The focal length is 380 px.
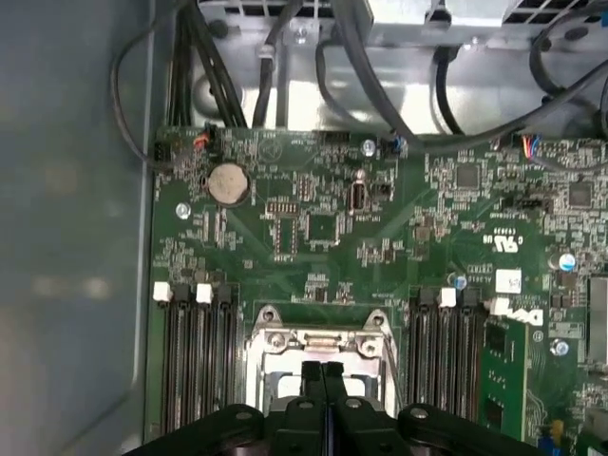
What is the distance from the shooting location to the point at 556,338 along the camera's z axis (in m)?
0.191

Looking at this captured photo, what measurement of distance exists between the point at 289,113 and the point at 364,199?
7.0 centimetres

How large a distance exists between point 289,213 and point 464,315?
0.332 ft

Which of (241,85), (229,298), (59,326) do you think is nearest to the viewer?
(59,326)

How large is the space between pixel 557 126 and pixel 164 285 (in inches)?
8.73

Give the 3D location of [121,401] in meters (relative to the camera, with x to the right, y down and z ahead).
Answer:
(-0.084, 0.079, 0.174)

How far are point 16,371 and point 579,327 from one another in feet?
0.789

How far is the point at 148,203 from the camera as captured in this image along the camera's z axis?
195 mm

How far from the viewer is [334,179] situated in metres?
0.195

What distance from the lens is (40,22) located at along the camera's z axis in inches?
4.41

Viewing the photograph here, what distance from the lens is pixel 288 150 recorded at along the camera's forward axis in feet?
0.643

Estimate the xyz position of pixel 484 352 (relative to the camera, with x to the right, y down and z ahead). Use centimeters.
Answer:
(8.8, 5.8, 18.1)

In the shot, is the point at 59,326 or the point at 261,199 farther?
the point at 261,199

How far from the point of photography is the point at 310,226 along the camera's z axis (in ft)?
0.639

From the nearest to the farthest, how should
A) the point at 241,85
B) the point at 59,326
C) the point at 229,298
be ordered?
the point at 59,326 < the point at 229,298 < the point at 241,85

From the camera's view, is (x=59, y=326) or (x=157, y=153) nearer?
(x=59, y=326)

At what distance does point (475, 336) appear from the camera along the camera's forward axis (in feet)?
0.610

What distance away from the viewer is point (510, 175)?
193mm

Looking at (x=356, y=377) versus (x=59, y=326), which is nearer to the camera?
(x=59, y=326)

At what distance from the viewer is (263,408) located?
7.38 inches

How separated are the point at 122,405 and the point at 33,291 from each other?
0.285ft

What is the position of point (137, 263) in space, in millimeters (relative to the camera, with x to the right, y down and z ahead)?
(-82, 16, 187)

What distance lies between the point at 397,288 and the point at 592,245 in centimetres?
10.3
